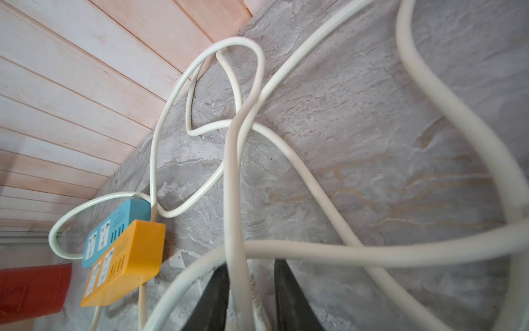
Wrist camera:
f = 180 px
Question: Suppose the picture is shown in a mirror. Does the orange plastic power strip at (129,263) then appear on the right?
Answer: yes

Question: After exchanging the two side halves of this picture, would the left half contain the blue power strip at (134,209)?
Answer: no

